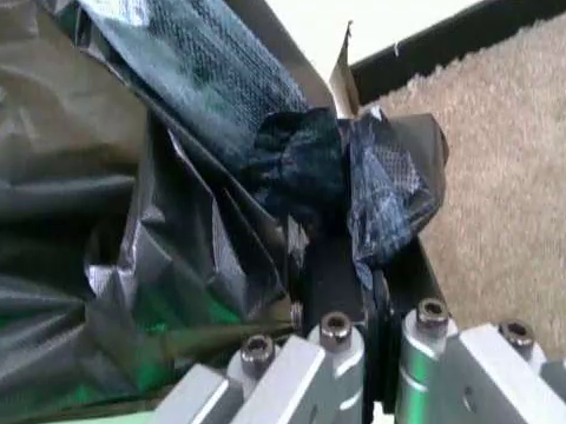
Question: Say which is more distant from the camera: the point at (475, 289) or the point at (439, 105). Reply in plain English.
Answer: Of the point at (475, 289) and the point at (439, 105), the camera is farther from the point at (439, 105).

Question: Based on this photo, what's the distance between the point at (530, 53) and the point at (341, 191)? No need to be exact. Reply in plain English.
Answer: The estimated distance from the point at (341, 191) to the point at (530, 53) is 48 cm.

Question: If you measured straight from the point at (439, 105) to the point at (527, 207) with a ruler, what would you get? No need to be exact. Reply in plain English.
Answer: distance from the point at (439, 105) to the point at (527, 207) is roughly 17 cm

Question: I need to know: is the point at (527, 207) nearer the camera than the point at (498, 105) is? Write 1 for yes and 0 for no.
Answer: 1

